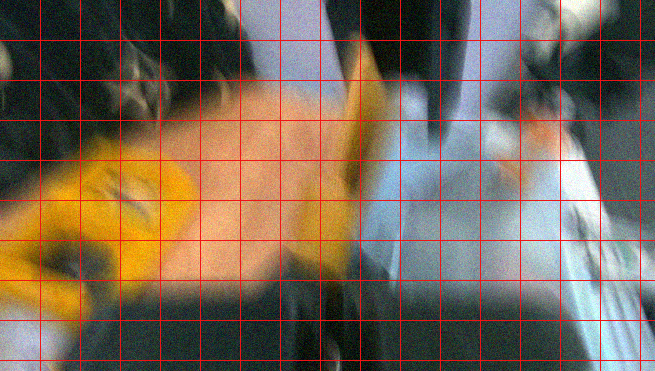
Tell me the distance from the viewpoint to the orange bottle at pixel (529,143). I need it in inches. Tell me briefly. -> Somewhere near 27.3 inches.
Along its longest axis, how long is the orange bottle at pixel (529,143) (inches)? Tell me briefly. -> My estimate is 7.9 inches.
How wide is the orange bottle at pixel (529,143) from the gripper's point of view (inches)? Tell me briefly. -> The orange bottle at pixel (529,143): about 3.8 inches.
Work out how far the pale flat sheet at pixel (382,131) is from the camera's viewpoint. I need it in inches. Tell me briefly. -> It's 4.4 inches away.
